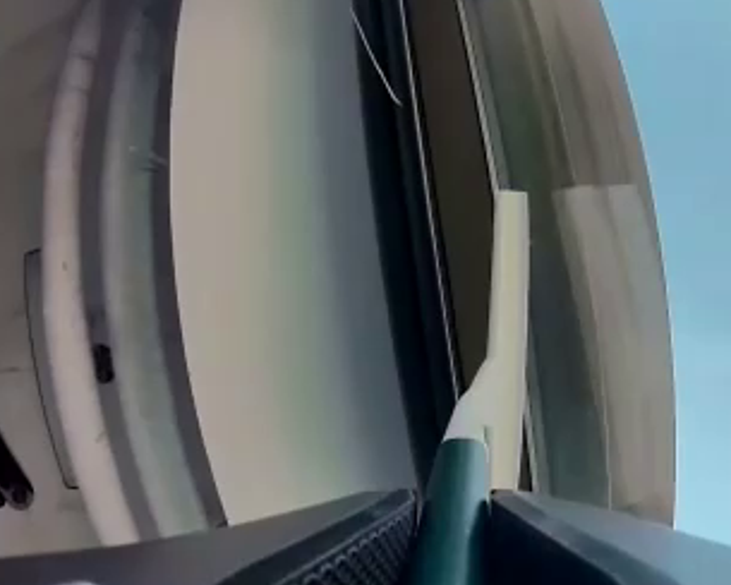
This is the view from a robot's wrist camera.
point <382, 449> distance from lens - 40cm
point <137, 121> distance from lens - 69cm
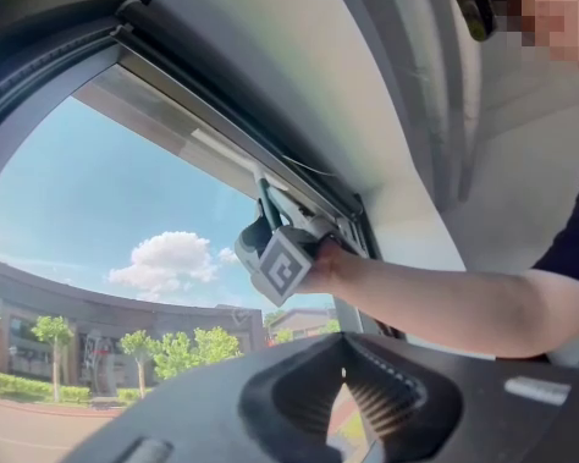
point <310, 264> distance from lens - 16cm
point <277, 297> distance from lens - 18cm
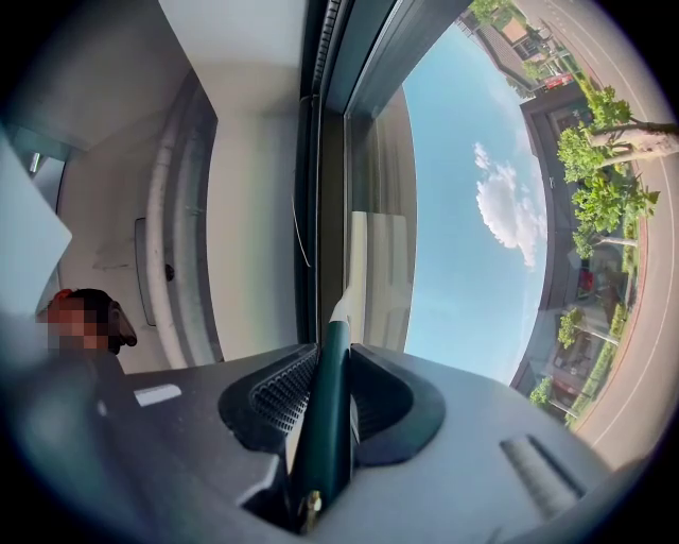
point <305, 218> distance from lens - 30cm
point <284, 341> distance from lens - 44cm
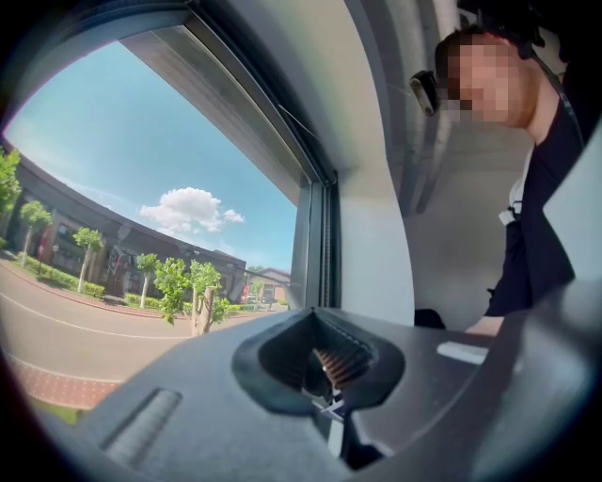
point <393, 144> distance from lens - 68cm
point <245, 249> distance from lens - 42cm
